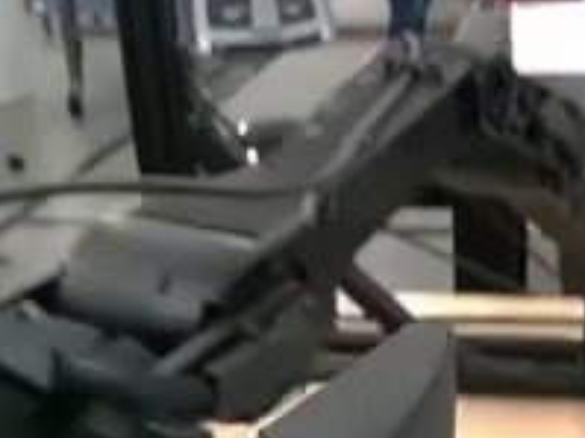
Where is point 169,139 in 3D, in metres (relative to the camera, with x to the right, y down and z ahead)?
(-0.088, -0.061, 0.774)

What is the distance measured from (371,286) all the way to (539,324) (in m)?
0.184

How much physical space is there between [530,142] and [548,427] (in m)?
0.349

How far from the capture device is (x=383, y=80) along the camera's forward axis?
435mm

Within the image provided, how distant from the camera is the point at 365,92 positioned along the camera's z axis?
0.429 meters

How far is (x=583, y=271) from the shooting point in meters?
0.710

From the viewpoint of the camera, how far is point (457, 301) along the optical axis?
3.081 ft

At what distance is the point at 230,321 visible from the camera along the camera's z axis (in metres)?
0.312

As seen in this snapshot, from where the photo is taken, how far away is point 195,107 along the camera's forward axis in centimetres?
77.0

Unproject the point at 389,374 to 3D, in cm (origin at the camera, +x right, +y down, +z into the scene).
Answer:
(0.9, 1.4, 8.8)

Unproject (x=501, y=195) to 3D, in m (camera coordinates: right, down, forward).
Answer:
(0.116, -0.013, 0.519)

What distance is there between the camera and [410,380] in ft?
0.281

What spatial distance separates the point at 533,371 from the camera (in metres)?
0.781

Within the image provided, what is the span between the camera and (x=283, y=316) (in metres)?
0.321
